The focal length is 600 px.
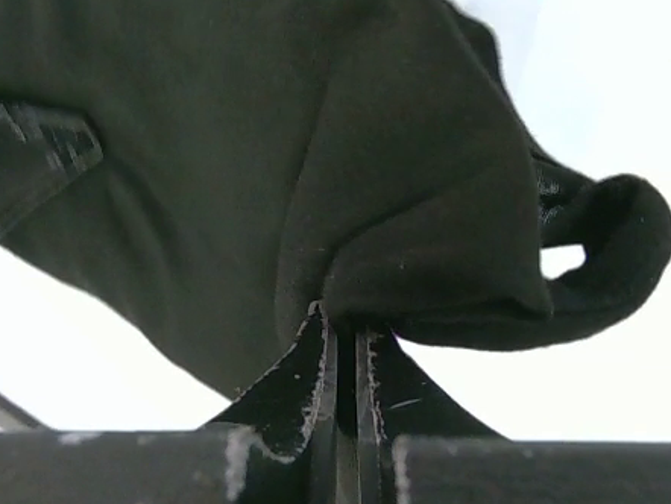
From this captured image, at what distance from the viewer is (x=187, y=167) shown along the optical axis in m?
0.201

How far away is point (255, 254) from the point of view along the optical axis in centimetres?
19.9

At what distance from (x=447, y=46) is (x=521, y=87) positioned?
161 mm

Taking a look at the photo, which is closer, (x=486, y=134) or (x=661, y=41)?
(x=486, y=134)

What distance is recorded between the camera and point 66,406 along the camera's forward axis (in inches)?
21.21

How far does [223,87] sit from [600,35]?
0.649 ft

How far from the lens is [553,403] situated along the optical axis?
1.011 ft

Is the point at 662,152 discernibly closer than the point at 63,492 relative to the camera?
No

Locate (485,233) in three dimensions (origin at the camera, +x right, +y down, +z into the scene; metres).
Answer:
(0.039, -0.006, 0.152)

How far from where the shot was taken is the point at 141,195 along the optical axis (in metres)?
0.204

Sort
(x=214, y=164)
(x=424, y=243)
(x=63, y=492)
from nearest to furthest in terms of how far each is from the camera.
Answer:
(x=63, y=492) < (x=424, y=243) < (x=214, y=164)

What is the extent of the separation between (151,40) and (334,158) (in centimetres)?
7.7

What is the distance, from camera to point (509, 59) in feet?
1.013

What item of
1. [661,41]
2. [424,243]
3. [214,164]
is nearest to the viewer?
[424,243]

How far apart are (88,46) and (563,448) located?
7.89 inches

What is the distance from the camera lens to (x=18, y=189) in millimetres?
173

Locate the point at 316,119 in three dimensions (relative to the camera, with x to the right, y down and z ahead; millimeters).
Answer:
(-5, -40, 178)

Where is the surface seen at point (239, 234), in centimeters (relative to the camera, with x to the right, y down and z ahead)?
(-3.2, -0.7, 20.1)

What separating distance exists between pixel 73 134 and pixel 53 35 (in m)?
0.034

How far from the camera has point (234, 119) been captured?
191 mm

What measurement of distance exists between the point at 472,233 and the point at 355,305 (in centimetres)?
3.8

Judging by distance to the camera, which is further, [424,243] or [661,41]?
[661,41]

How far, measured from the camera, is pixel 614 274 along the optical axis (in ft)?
0.551
